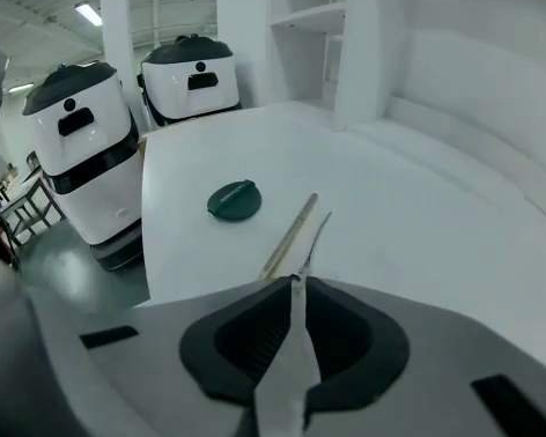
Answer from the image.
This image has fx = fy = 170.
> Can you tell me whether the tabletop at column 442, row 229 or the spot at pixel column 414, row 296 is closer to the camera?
the spot at pixel column 414, row 296
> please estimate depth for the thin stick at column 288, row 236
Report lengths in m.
0.156 metres
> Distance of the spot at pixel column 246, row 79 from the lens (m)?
0.973 metres
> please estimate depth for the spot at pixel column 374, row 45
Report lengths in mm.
215 millimetres
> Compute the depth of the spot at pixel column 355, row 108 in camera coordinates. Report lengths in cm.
30.8 centimetres
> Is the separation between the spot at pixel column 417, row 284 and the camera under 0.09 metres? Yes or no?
no
